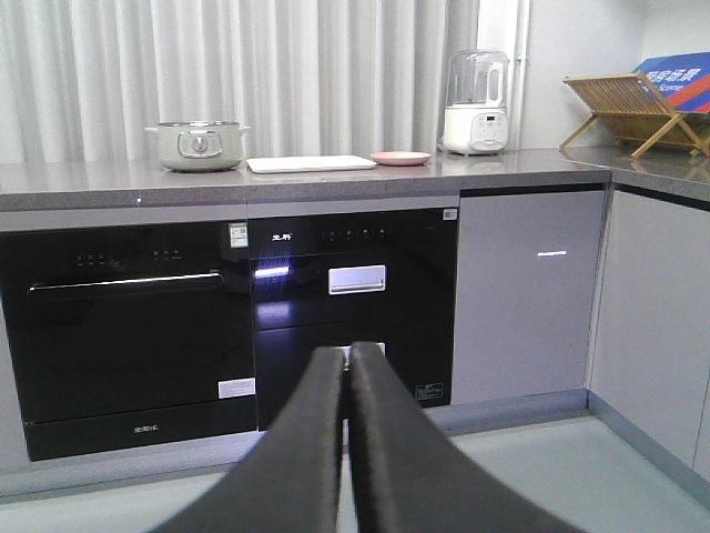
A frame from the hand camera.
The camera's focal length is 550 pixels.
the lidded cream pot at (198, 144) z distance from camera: 1.53 m
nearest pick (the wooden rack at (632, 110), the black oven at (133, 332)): the black oven
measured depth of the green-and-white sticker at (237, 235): 1.41 m
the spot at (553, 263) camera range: 1.64 m
